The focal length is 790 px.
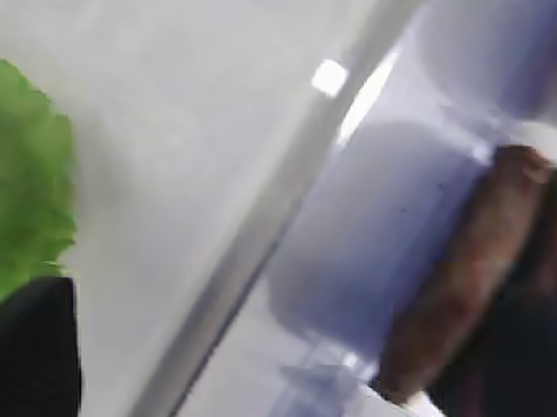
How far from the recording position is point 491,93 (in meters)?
0.309

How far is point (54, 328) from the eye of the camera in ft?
0.361

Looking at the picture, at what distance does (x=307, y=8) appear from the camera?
0.304 m

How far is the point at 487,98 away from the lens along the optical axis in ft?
1.015

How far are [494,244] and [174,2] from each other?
6.20 inches

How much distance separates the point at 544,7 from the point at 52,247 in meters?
0.209

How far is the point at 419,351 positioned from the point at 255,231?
0.101 meters

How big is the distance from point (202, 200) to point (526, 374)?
21.7 centimetres

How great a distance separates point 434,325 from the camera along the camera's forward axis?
227 mm

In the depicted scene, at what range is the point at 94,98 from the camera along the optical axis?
307mm

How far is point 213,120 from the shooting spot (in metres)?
0.308

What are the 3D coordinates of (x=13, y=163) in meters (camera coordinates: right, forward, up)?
(-0.094, 0.285, 0.016)

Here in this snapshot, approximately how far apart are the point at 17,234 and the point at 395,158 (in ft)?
0.476

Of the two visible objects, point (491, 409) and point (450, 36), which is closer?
point (491, 409)

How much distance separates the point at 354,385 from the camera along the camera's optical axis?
0.321 meters

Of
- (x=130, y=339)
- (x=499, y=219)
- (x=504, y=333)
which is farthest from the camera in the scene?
(x=130, y=339)

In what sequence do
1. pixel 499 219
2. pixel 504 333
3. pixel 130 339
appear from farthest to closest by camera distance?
pixel 130 339
pixel 499 219
pixel 504 333

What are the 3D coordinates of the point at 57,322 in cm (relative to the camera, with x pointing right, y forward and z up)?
(-3.0, 11.1, -1.6)

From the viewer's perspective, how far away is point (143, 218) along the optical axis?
31.2cm

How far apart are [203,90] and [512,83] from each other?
12.1cm

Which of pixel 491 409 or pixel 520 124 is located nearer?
pixel 491 409

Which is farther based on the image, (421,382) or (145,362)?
(145,362)

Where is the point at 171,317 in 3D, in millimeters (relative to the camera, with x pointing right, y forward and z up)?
(-42, 315, -42)
